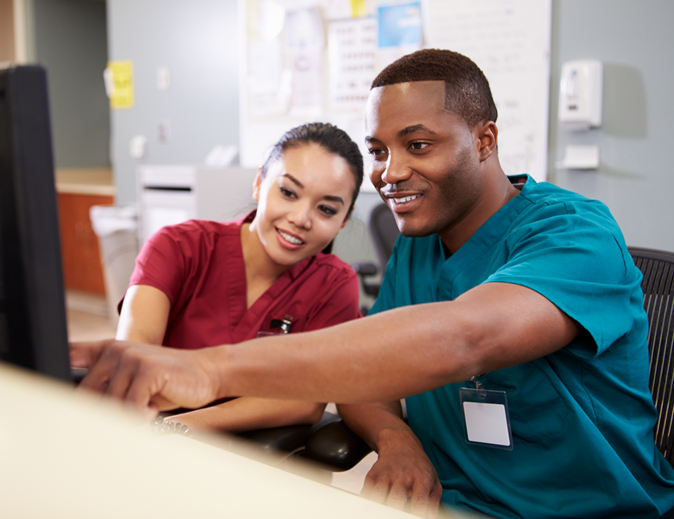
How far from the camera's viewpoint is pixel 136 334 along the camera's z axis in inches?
39.5

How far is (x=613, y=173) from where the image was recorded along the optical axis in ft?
7.52

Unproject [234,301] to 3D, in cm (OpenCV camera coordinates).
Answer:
(-21, 9, 118)

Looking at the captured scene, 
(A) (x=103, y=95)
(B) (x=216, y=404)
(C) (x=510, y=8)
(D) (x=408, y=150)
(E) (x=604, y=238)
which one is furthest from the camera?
(A) (x=103, y=95)

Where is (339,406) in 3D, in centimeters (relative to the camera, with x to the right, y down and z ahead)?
(0, 25, 100)

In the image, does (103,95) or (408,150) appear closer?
(408,150)

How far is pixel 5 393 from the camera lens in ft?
1.41

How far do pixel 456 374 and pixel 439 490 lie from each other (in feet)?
1.22

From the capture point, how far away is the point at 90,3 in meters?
4.87

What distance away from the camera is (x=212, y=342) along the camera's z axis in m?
1.14

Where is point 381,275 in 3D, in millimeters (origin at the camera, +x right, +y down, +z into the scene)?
(221, 82, 2912)

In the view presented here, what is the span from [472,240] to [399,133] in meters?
0.21

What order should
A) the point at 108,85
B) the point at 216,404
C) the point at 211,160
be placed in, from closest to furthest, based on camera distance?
the point at 216,404, the point at 211,160, the point at 108,85

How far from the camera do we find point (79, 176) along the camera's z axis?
514 cm

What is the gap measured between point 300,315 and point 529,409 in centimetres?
49

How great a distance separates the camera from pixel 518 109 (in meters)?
2.47

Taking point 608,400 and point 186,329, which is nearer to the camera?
point 608,400

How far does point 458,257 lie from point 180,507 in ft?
2.20

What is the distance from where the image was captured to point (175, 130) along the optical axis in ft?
12.5

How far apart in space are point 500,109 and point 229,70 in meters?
1.74

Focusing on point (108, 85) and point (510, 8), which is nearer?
point (510, 8)

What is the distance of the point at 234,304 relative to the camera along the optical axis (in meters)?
1.18

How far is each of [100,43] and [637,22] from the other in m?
4.47
